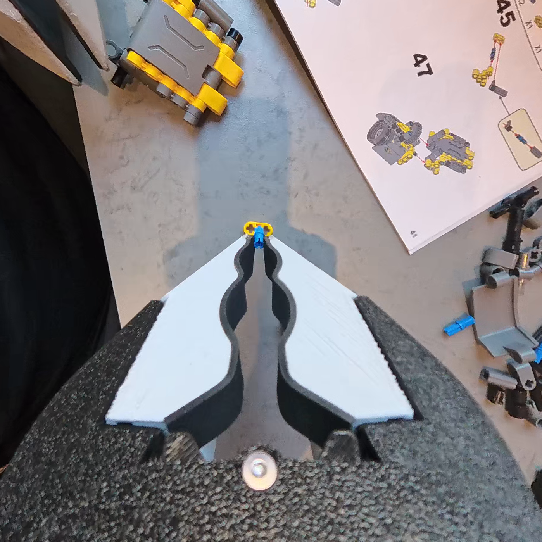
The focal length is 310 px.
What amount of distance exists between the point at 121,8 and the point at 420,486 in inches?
8.79

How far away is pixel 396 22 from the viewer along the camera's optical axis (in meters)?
0.153

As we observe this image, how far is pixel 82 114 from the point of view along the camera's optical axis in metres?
0.162

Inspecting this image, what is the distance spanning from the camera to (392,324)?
8.9 cm

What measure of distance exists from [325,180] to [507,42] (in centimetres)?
11.1

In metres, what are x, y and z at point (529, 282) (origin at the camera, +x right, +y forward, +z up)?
(0.142, 0.177, -0.006)

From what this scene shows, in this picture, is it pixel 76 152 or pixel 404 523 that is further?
pixel 76 152

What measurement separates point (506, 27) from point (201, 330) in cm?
20.7

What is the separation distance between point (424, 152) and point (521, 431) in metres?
0.171

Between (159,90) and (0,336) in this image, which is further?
(0,336)

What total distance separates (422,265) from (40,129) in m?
0.281

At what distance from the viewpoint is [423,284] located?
17.7 cm

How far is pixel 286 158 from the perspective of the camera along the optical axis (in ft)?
0.551

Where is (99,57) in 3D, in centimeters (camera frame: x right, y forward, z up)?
(-7.2, 12.8, 8.9)

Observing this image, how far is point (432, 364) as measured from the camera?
7.7cm

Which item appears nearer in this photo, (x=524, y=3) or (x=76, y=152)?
(x=524, y=3)

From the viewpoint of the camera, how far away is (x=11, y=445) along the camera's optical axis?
9.69 inches

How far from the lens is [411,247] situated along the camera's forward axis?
173mm

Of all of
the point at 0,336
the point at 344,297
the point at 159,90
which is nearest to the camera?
the point at 344,297

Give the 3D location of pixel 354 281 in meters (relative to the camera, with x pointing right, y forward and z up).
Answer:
(0.047, 0.177, -0.006)

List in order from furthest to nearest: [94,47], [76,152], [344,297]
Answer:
[76,152]
[94,47]
[344,297]

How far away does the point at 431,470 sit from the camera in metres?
0.056

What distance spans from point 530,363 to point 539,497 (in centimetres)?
8.1
